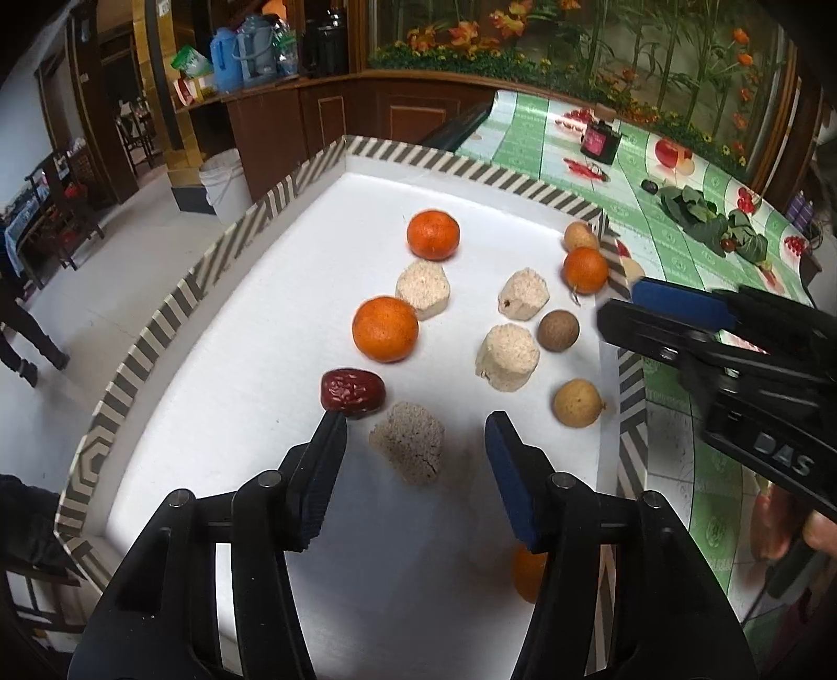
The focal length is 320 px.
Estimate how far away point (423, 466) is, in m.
0.113
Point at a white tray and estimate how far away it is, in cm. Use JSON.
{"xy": [402, 589], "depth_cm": 9.9}
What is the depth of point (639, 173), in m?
0.385
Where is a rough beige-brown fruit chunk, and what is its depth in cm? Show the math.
Position in the image: (510, 355)
Endpoints: (491, 384), (524, 328)
Span in pixels = sqrt((524 - 491)^2 + (384 - 328)^2) = 65 px
Actual span ≈ 3.2 cm
Distance from the camera = focal length * actual span / span in pixels = 320 * 3.2 / 65 = 15.8 cm
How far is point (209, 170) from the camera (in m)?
1.282
